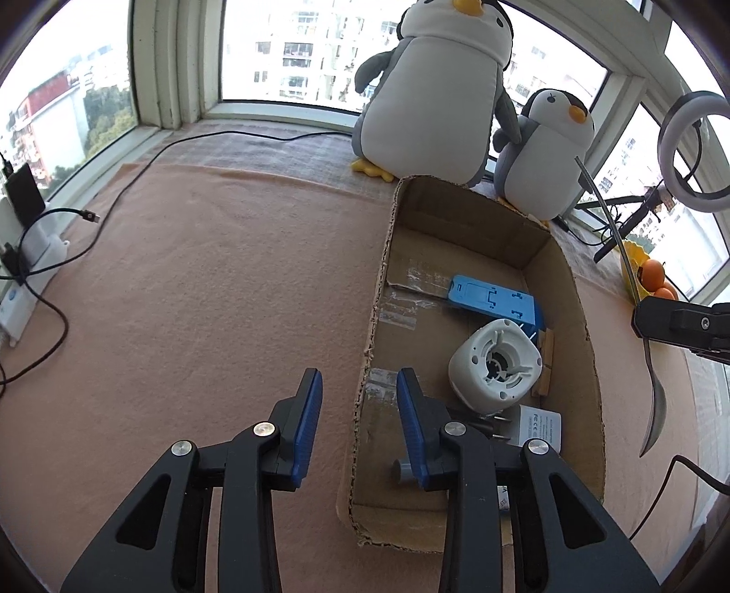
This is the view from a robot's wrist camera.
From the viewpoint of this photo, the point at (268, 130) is 359 millimetres away.
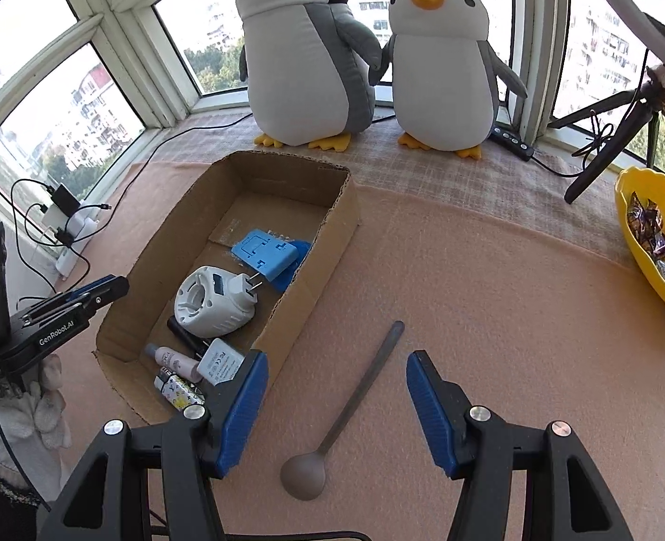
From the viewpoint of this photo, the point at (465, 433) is 65 millimetres away.
